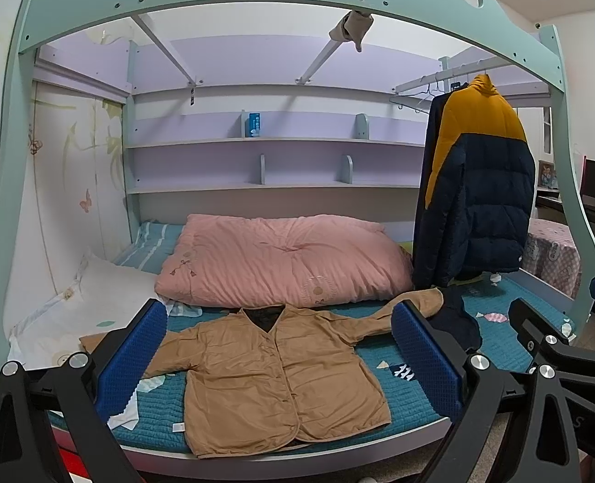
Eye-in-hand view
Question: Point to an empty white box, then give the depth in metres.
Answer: I can't tell, because I don't see any empty white box.

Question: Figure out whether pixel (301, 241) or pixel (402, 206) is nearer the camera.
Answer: Of pixel (402, 206) and pixel (301, 241), the lower depth value goes to pixel (301, 241).

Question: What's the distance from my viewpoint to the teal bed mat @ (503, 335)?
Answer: Seen from the camera, the teal bed mat @ (503, 335) lies at a depth of 0.790 m.

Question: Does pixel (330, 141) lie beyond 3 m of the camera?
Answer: no

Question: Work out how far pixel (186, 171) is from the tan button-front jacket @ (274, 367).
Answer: The vector from pixel (186, 171) to the tan button-front jacket @ (274, 367) has a length of 1.124 m.

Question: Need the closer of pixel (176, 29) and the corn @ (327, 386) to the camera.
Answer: I'd need a view that shows the corn, and this one doesn't.

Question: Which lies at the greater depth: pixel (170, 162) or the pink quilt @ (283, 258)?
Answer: Checking pixel (170, 162) against the pink quilt @ (283, 258), the farther from the camera turns out to be pixel (170, 162).

